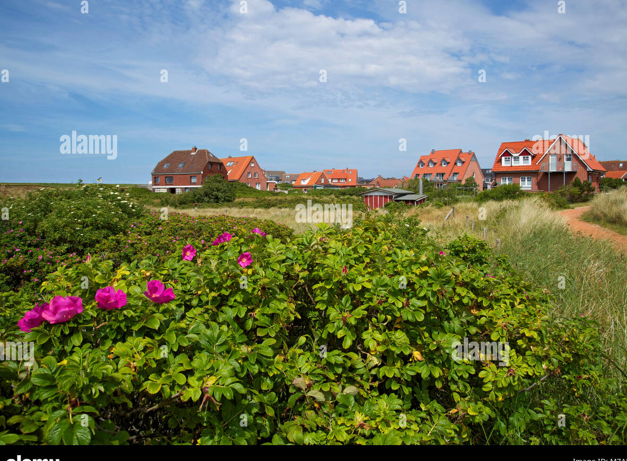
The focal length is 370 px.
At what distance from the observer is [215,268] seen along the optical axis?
212 cm

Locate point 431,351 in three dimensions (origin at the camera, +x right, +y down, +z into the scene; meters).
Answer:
(0.70, 0.72, 2.13)

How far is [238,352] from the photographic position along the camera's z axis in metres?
1.66

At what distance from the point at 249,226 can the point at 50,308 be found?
6779 millimetres

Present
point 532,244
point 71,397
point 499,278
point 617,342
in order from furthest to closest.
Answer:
point 532,244 > point 617,342 > point 499,278 > point 71,397

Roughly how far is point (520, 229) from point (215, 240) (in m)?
9.80

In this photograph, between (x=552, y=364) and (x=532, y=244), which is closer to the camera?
(x=552, y=364)

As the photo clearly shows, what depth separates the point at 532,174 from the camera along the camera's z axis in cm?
3822

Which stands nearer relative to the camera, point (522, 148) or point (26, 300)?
point (26, 300)

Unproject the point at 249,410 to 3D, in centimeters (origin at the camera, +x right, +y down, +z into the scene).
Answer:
(-29, 82, 166)

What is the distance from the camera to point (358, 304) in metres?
2.33

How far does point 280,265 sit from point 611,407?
105 inches

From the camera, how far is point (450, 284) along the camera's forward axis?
2258 millimetres

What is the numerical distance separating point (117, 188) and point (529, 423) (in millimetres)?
12943

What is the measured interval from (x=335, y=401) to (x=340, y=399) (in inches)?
4.1

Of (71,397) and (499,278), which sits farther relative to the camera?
(499,278)

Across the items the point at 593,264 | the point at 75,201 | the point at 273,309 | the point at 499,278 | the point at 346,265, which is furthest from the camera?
the point at 75,201

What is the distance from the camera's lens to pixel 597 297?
500cm

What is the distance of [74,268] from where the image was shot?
207 cm

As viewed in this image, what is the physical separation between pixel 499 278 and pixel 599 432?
4.04 ft

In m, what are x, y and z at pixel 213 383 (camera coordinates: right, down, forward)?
(-0.40, 0.61, 1.47)

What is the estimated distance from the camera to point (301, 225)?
48.8ft
